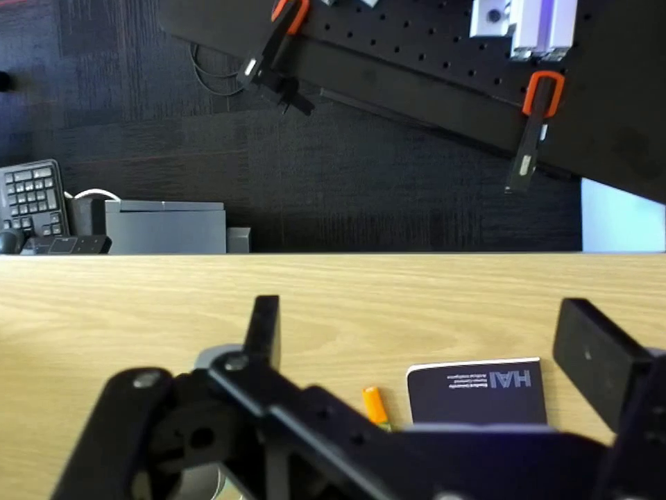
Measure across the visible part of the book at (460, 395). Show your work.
Physical span ~ 13.5 cm
Endpoints: (409, 399), (543, 391)
Apparent span = sqrt((543 - 409)**2 + (399 - 391)**2) = 134 px
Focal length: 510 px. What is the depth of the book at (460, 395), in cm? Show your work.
Depth = focal length * physical span / apparent span = 510 * 13.5 / 134 = 51.4 cm
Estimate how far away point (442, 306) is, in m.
0.541
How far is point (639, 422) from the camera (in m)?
0.089
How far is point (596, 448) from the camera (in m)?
0.091
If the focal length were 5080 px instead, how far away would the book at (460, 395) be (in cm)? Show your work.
Depth = focal length * physical span / apparent span = 5080 * 13.5 / 134 = 511.8 cm
